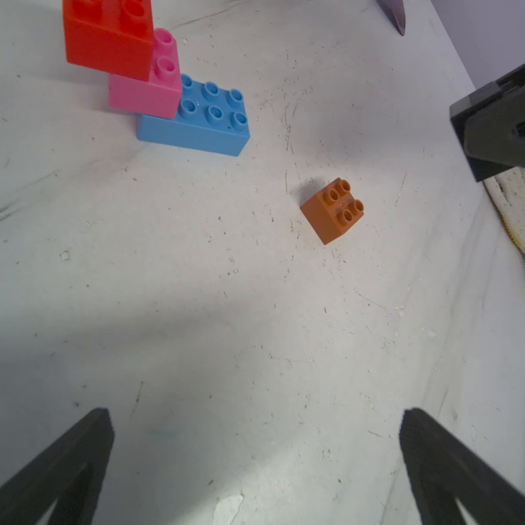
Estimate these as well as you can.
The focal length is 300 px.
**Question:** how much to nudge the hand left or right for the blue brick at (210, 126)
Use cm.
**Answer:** 2.8 cm left, approximately.

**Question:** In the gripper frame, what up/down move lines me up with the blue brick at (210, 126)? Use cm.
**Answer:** Move 7.5 cm up.

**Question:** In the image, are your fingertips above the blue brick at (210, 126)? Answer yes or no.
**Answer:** No.

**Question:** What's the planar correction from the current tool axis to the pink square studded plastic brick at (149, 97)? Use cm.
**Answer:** You'd move 5.3 cm left and 8.9 cm up.

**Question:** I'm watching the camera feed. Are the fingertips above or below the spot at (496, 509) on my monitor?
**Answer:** In the 2D image, the fingertips are above the spot at (496, 509).

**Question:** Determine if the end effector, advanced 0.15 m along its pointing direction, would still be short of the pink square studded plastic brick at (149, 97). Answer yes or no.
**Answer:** no

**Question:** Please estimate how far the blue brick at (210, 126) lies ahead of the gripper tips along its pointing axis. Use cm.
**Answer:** Roughly 12.2 cm.

